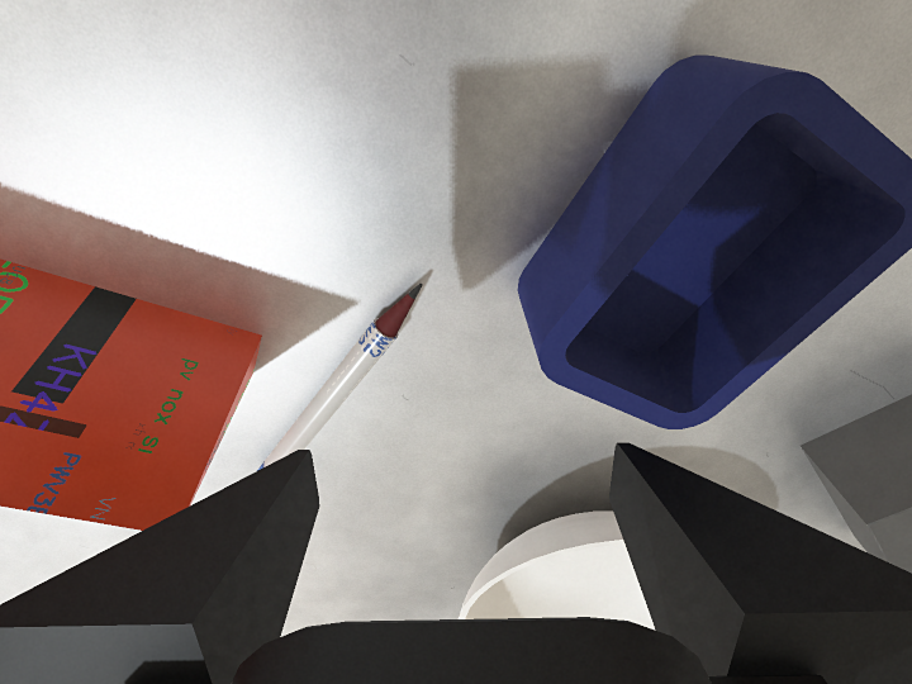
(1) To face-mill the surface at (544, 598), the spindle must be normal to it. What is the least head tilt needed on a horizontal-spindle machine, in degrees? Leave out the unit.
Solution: 61
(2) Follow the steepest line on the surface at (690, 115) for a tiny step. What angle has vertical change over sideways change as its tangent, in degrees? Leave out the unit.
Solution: 90
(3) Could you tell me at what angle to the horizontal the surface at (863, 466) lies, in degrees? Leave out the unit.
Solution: 90
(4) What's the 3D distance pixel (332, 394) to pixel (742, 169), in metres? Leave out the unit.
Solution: 0.138
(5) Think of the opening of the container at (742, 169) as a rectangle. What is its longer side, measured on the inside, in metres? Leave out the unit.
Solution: 0.068
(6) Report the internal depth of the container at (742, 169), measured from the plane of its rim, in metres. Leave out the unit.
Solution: 0.029
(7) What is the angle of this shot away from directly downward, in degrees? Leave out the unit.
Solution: 36
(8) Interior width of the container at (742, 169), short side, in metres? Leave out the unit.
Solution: 0.047
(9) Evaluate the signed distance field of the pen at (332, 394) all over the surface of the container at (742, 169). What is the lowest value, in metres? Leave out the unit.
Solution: 0.030
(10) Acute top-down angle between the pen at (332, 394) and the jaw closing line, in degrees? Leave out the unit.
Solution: 51
